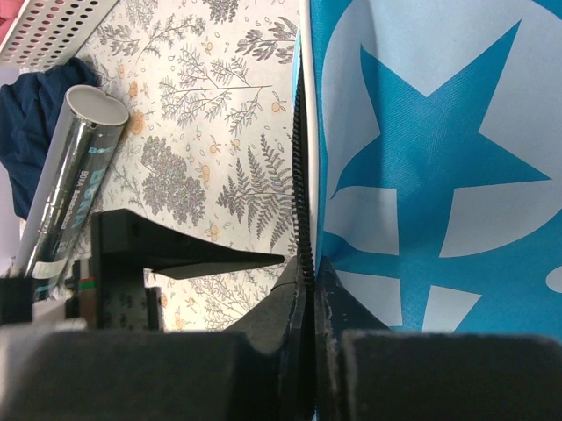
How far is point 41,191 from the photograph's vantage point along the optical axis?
51.9cm

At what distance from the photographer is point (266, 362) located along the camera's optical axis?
0.147ft

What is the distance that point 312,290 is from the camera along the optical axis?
0.344 feet

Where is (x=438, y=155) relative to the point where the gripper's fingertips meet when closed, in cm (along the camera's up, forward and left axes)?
(5.0, 5.2, -7.4)

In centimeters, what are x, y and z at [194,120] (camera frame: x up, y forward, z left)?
(9.1, 39.4, 8.7)

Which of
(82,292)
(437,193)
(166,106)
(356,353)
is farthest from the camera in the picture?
(166,106)

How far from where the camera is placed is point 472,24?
183 mm

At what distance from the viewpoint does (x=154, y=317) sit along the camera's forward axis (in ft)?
0.833

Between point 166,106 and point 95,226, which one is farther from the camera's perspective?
point 166,106

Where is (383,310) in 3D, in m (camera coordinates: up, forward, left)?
(-0.061, 0.224, -0.062)

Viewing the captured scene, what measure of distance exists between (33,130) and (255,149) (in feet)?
1.438

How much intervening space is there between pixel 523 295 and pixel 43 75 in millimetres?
663

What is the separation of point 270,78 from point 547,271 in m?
0.246

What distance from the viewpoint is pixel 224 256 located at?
235 millimetres

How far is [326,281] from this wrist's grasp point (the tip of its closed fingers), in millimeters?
39

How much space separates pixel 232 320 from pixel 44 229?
0.332 metres

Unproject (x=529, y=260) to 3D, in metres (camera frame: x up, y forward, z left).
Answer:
(-0.027, 0.194, -0.135)

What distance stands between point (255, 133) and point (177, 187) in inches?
5.14

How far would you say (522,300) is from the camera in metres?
0.198

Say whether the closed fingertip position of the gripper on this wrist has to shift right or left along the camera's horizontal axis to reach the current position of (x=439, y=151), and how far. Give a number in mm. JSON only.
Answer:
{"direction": "right", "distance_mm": 74}

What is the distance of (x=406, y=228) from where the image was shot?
0.702 ft

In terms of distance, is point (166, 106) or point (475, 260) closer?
point (475, 260)

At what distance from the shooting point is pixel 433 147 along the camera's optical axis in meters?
0.200

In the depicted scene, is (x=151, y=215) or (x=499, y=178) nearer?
(x=499, y=178)

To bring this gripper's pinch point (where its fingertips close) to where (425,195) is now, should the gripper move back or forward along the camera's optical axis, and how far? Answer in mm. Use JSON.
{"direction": "forward", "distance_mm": 59}

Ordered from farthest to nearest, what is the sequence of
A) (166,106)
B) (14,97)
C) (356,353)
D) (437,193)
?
(14,97)
(166,106)
(437,193)
(356,353)
